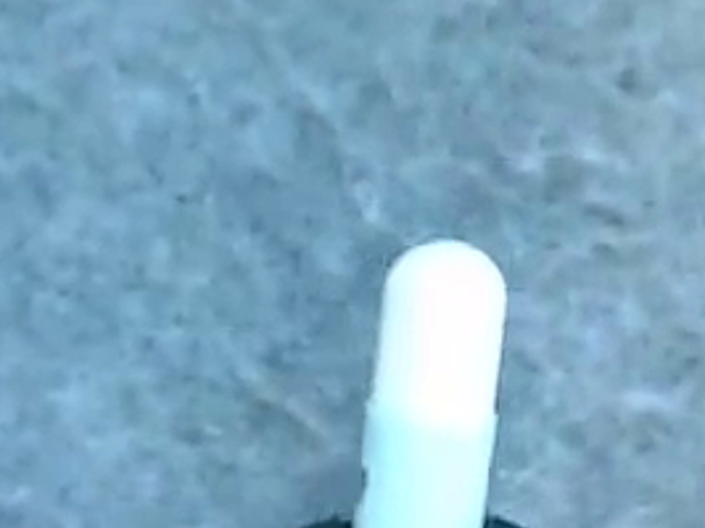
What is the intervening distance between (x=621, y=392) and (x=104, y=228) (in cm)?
6.2

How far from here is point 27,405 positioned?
143 mm

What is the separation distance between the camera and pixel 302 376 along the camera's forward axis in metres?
0.138

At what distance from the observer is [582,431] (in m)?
0.134

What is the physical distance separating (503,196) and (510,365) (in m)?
0.019

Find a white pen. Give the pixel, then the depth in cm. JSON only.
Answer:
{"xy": [434, 384], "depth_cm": 11.7}

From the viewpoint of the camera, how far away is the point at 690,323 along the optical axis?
5.12 inches

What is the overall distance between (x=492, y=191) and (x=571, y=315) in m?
0.017

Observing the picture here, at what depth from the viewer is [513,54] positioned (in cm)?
12.9

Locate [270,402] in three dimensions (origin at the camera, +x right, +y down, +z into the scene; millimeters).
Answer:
(-9, 16, 139)

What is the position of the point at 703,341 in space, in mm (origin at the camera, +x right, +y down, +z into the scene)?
(39, 9, 130)

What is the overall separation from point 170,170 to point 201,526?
0.042 m

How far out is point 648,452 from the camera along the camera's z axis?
0.133 m

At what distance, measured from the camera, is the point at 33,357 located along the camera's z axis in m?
0.142

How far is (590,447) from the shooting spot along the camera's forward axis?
134mm
